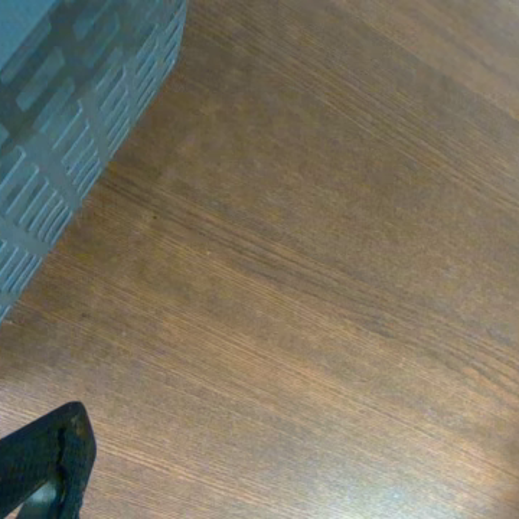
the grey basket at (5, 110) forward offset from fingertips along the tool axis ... 9.6 cm
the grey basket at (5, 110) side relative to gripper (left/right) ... Left
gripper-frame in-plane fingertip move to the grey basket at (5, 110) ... 11.0 cm to the left and 4.8 cm up
